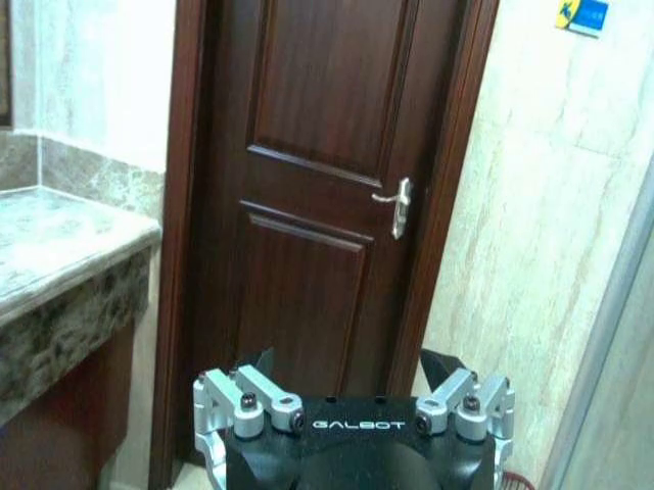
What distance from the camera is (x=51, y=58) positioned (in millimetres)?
927

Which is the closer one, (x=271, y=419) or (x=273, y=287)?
(x=271, y=419)

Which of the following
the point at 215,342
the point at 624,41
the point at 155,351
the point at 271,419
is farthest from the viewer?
the point at 215,342

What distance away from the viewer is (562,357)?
1002mm

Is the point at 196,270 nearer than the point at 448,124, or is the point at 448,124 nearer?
the point at 448,124

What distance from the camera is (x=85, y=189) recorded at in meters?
0.96

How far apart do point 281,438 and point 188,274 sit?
3.305 ft

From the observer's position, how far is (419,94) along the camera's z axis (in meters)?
0.98

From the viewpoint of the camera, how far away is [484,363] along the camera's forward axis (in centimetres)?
101.1

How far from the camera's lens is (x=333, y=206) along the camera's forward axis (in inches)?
41.27

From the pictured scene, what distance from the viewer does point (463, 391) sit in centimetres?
14.2

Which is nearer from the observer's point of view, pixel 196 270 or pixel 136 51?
pixel 136 51

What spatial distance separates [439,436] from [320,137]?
0.95 m

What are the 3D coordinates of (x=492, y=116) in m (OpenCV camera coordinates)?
(0.425, -0.262, 0.899)

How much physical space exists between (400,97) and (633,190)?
0.66m

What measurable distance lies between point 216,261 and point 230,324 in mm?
170

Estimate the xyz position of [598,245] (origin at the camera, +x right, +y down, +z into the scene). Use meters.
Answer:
(0.746, -0.001, 0.944)

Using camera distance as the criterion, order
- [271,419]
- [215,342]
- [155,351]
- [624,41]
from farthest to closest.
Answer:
[215,342], [155,351], [624,41], [271,419]

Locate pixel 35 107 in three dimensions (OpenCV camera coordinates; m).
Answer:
(-0.845, -0.293, 0.939)

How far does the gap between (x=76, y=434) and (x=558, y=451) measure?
4.550 ft

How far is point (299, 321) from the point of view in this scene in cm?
112.1

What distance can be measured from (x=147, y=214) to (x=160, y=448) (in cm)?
58.3

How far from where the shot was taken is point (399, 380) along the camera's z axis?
3.315 ft
